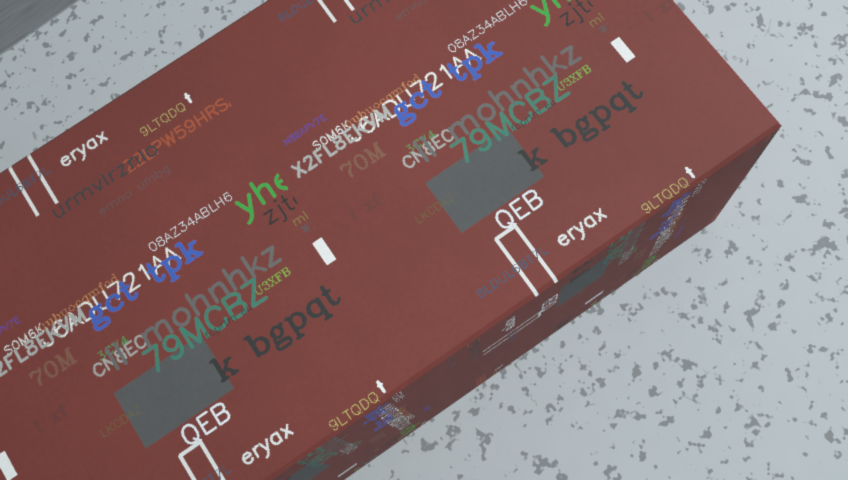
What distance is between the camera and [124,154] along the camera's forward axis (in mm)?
198

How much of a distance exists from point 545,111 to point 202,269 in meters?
0.073

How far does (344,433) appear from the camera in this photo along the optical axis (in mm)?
185

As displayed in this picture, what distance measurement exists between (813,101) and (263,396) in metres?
0.164

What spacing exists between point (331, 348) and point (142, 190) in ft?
0.163

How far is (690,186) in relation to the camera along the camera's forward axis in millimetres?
188

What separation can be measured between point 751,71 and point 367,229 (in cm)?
12.8

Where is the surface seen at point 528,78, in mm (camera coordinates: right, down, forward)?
(20, -32, 196)

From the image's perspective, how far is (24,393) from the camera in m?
0.187

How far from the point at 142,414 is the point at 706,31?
175 mm

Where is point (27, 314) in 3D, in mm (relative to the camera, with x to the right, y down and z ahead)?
(-76, 14, 191)

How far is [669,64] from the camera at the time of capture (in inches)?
7.65

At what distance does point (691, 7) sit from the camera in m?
0.269

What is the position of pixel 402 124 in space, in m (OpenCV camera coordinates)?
(-0.004, -0.023, 0.195)

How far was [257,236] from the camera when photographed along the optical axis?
192 mm

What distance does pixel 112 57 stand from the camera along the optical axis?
0.278 meters

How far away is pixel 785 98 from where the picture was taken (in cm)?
26.0
